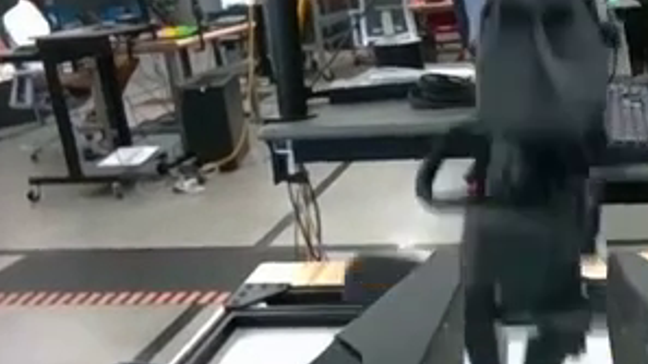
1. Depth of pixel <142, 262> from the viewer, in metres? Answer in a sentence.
The distance between the lens and pixel <142, 262> is 3.41 m.
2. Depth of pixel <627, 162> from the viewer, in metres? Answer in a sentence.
The distance between the lens and pixel <627, 162> is 0.98 m.
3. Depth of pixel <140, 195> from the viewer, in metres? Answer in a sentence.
The distance between the lens and pixel <140, 195> is 4.40 m.
